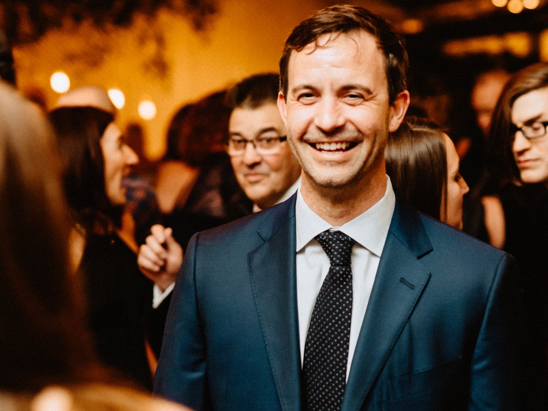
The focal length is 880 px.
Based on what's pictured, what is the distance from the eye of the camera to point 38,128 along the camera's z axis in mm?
880

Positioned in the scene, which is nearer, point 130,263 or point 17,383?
point 17,383

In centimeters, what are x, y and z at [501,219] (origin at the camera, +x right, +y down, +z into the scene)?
(78, 5, 309)

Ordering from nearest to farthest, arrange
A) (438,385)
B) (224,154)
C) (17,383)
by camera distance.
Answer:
(17,383), (438,385), (224,154)

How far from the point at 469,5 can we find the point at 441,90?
65 cm

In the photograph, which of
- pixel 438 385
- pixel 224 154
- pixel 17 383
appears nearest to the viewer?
pixel 17 383

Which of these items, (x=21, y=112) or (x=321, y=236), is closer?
(x=21, y=112)

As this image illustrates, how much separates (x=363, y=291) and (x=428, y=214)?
710mm

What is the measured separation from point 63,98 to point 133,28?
1.77 metres

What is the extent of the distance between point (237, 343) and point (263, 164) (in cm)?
118

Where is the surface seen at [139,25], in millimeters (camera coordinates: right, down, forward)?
(-875, -1166, 5772)

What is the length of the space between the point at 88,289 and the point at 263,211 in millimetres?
982

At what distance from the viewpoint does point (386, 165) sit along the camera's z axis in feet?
7.66

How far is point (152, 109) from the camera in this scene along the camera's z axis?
5.94 metres

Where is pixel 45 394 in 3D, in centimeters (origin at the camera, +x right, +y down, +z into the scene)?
(-22, 18, 84)

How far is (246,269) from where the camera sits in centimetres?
169

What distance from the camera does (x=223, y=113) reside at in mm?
3943

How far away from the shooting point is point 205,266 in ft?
5.68

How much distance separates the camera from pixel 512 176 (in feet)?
9.08

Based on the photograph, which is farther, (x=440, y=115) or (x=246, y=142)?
(x=440, y=115)

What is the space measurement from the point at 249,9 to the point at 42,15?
146cm

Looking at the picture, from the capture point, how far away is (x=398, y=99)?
1.80 meters

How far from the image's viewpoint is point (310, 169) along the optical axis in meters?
1.67
